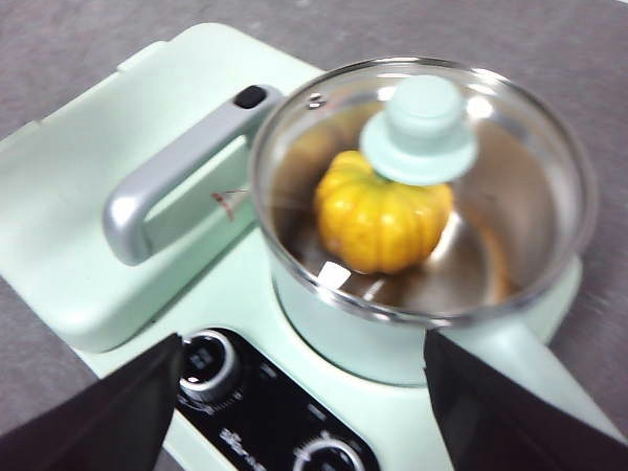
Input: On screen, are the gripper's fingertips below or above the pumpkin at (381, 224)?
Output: below
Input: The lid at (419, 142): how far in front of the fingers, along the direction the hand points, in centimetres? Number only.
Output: 9.0
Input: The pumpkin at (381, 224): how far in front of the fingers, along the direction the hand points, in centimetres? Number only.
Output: 14.0
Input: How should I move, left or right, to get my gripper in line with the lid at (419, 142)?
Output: right
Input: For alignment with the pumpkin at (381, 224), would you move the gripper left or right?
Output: right
